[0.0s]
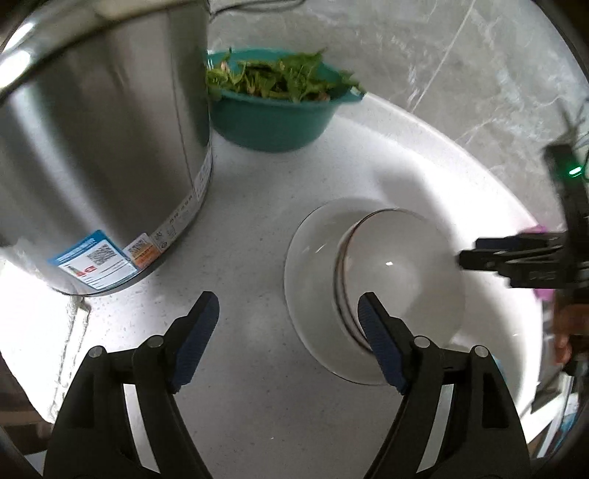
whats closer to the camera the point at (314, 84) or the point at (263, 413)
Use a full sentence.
Looking at the point at (314, 84) and the point at (263, 413), what sits nearer the lens is the point at (263, 413).
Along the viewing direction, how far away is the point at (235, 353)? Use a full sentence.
The camera is separated from the point at (235, 353) by 19.6 centimetres.
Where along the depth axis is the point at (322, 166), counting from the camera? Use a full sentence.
Relative to the camera, the point at (322, 166) sits at a depth of 33.0 centimetres.
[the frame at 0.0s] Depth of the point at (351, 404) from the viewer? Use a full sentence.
The point at (351, 404) appears at a camera distance of 19.1 centimetres.
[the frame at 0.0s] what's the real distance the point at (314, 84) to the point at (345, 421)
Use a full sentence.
The distance of the point at (314, 84) from the point at (345, 421) is about 47.0 centimetres.
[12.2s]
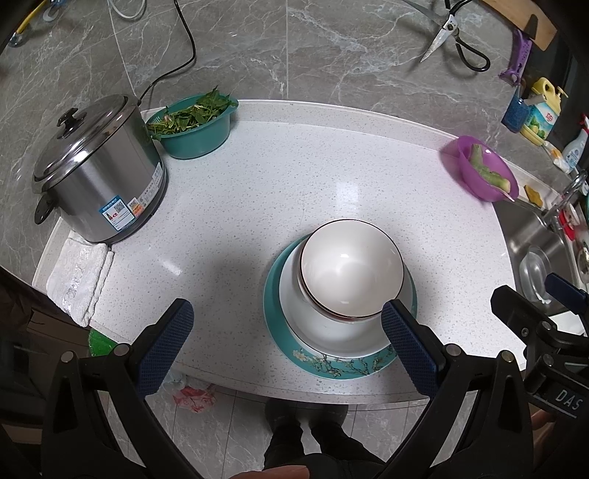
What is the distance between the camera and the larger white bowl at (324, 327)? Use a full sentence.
The estimated depth of the larger white bowl at (324, 327) from the camera is 30.9 centimetres.
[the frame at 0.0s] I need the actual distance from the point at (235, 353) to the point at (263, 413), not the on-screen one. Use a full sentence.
The point at (235, 353) and the point at (263, 413) are 6.8 centimetres apart.
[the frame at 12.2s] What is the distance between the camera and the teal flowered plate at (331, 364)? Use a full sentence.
The range from the camera to the teal flowered plate at (331, 364) is 30.8 centimetres.
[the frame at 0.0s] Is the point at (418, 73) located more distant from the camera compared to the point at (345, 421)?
yes
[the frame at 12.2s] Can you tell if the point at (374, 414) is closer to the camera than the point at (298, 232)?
no
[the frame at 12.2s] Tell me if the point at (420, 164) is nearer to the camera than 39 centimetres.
no
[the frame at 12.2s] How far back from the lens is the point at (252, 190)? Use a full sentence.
The camera is separated from the point at (252, 190) by 49.2 centimetres.
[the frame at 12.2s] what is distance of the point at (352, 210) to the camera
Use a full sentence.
In camera coordinates, the point at (352, 210) has a depth of 46.4 centimetres.
